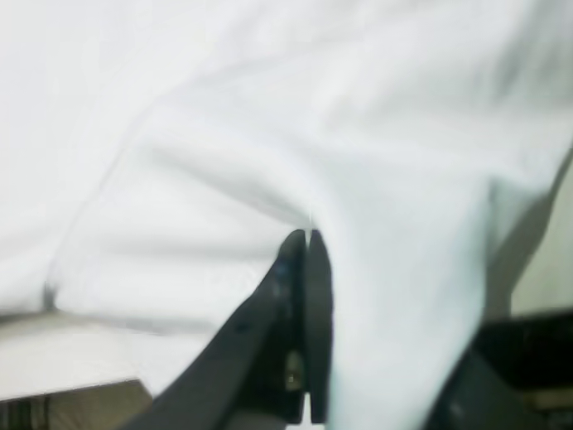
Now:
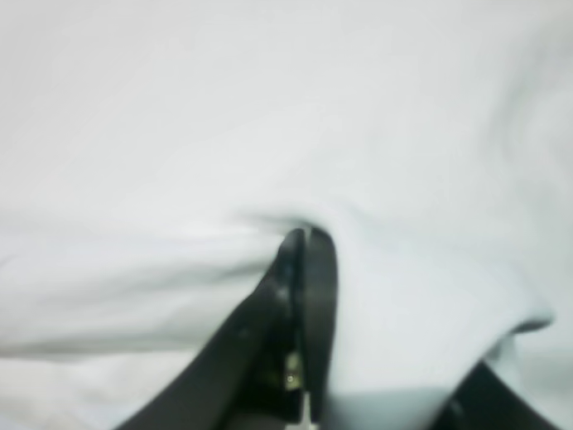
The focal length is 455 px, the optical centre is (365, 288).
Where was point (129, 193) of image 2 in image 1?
out of view
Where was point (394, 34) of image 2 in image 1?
out of view
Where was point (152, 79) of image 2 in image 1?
out of view
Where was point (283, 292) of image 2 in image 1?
on the gripper
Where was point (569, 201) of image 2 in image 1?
out of view
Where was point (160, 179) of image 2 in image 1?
out of view
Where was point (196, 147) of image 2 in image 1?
out of view
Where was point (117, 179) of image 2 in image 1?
out of view
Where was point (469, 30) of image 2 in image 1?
out of view
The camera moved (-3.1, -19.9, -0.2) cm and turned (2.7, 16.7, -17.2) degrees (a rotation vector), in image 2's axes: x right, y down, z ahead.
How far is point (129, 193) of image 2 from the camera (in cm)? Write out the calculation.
Match in image 1: out of view, so can't triangulate
Depth ≈ 15.6 cm
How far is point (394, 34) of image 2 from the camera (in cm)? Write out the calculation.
Match in image 1: out of view, so can't triangulate
Depth ≈ 17.7 cm
